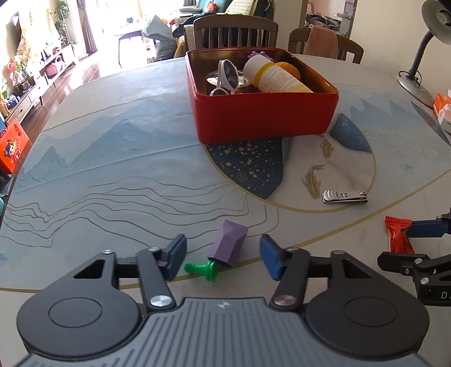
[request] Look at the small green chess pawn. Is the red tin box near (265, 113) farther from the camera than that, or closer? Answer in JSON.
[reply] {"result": "farther"}
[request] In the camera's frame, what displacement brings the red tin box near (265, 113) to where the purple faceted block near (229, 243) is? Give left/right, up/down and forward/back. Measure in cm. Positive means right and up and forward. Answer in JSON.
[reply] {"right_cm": -4.2, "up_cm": -12.4, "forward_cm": -6.2}
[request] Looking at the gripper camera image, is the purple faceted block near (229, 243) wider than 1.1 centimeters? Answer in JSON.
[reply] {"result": true}
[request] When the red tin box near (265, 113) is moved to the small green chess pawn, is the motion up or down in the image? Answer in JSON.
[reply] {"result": "down"}
